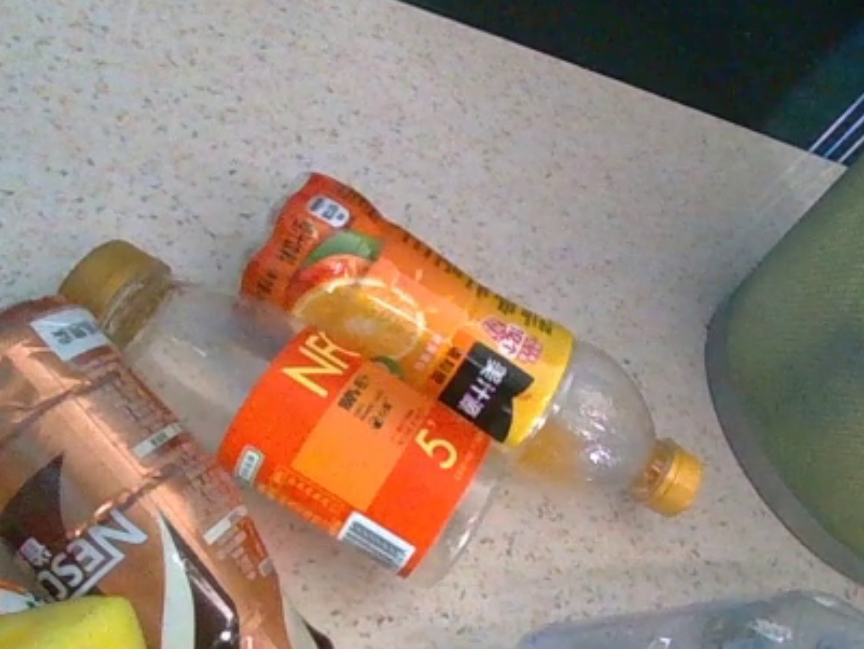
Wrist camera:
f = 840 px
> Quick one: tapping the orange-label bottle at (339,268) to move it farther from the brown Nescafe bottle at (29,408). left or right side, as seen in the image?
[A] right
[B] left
[B] left
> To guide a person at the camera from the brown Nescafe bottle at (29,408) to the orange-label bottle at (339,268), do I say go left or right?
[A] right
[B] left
[A] right
